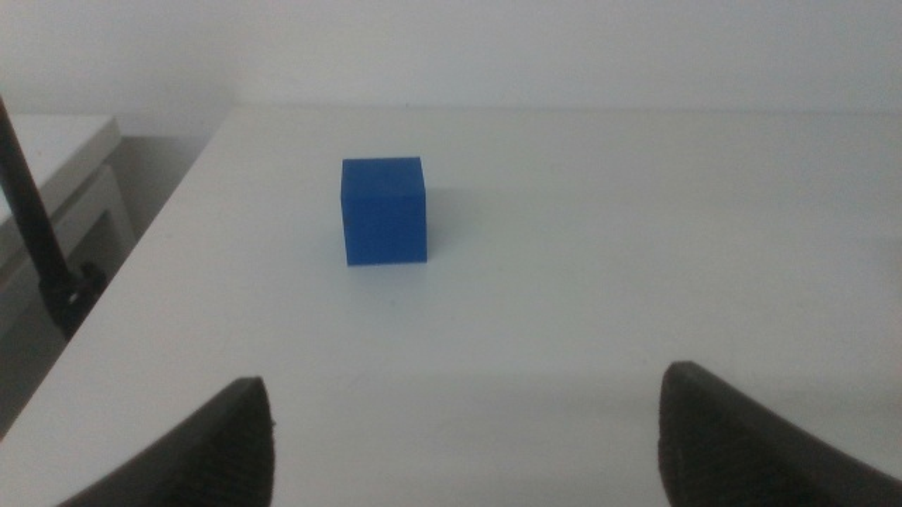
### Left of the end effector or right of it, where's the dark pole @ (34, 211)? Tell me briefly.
Left, that's it.

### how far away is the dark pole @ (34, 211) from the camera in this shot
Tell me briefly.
Looks like 42.9 cm.

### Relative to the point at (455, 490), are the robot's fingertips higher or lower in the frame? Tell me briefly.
In the frame, the robot's fingertips appear higher than the point at (455, 490).

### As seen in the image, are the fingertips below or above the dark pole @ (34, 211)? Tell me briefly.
The fingertips appear below the dark pole @ (34, 211) in the image.

